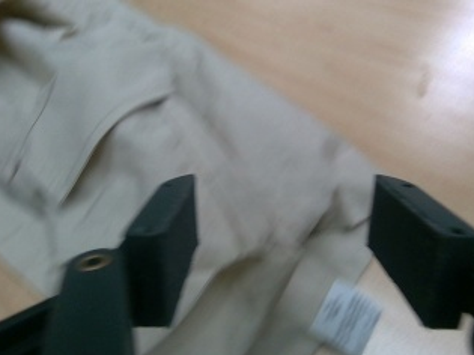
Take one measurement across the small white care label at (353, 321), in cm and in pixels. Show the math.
Real span ≈ 2.4 cm
Endpoints: (321, 306), (372, 331)
Span in pixels = √((372 - 321)² + (331 - 306)²) = 57 px
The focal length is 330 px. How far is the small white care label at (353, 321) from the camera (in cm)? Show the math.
Distance from the camera = focal length × real span / span in pixels = 330 × 2.4 / 57 = 13.9 cm
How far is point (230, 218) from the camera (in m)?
0.169
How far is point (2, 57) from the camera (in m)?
0.232
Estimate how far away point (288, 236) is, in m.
0.168
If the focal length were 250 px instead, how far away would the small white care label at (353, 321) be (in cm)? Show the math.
Distance from the camera = focal length × real span / span in pixels = 250 × 2.4 / 57 = 10.5 cm
